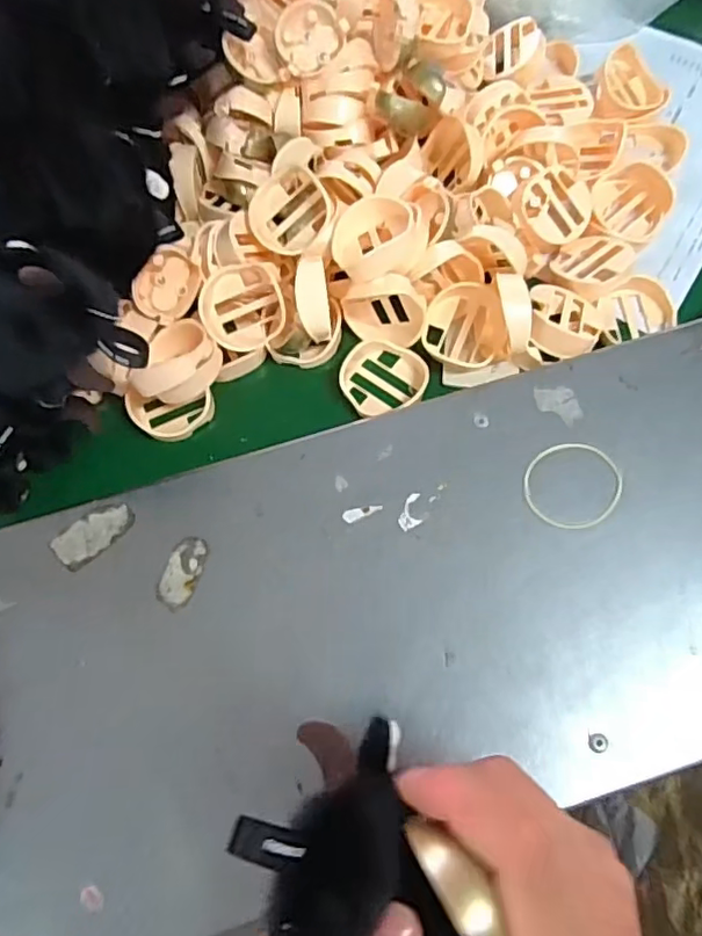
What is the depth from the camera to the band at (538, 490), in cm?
39.1
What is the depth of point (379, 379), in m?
0.437
